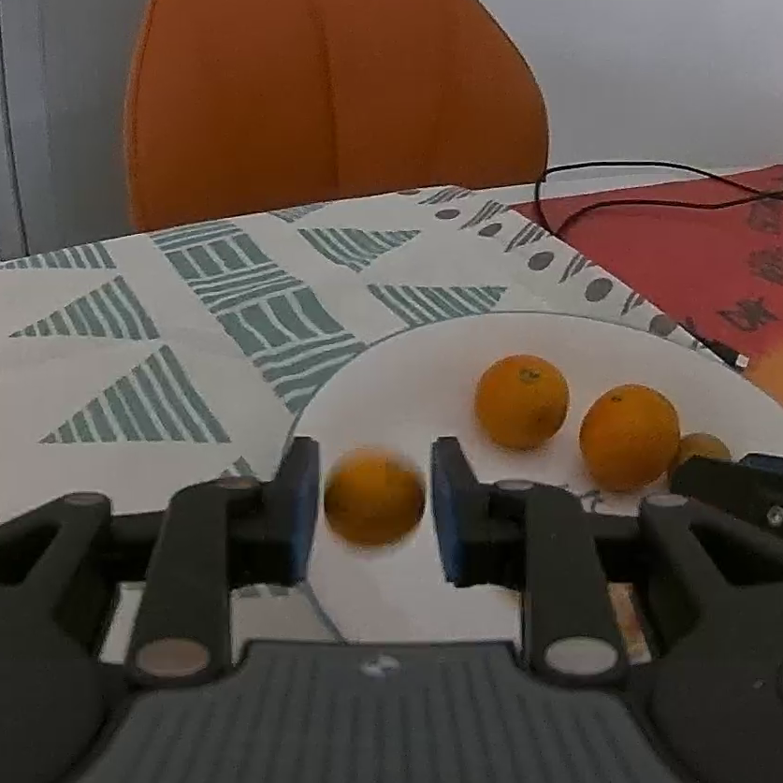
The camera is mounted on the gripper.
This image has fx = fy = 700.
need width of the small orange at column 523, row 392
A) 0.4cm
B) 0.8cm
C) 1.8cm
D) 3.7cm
D) 3.7cm

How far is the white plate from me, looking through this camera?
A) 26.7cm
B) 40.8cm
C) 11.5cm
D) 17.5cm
A) 26.7cm

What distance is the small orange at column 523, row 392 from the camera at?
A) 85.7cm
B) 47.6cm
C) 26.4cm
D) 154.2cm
C) 26.4cm

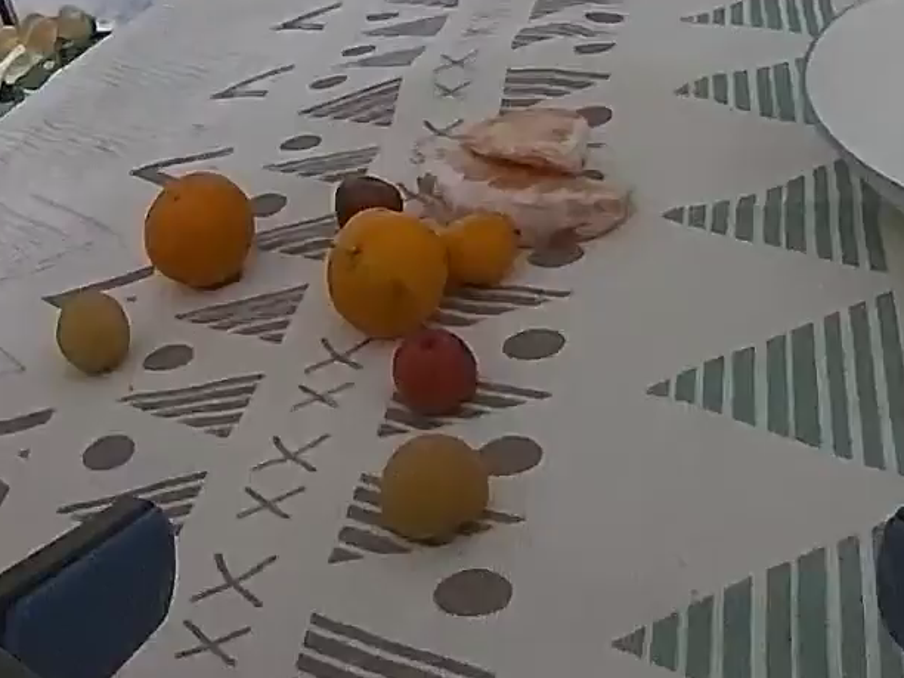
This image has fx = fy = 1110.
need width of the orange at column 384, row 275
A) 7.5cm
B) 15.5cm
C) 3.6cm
C) 3.6cm

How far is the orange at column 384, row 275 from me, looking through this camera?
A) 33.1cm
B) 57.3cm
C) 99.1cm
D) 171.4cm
A) 33.1cm

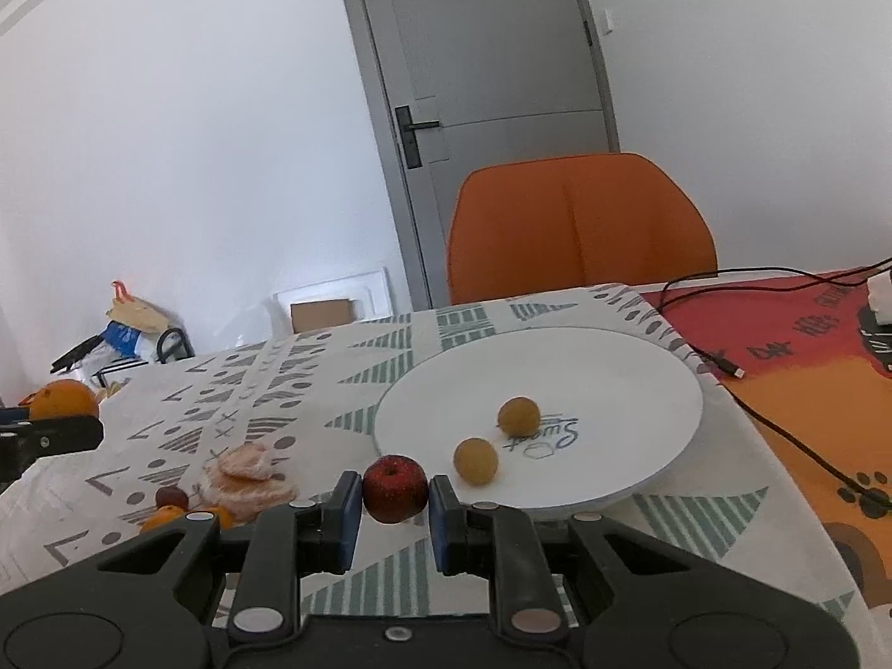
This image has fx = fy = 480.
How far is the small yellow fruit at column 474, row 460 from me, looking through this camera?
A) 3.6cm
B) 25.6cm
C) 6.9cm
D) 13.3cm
B) 25.6cm

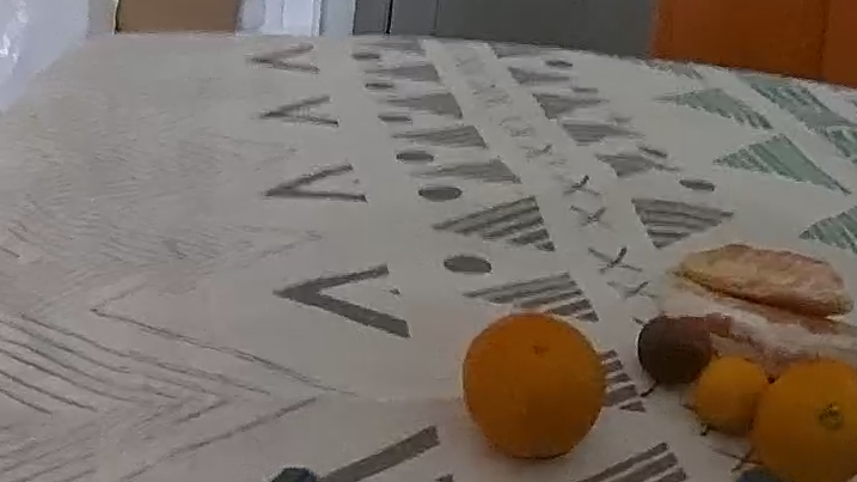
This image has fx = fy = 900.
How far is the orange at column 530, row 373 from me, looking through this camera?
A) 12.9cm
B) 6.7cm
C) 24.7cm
C) 24.7cm

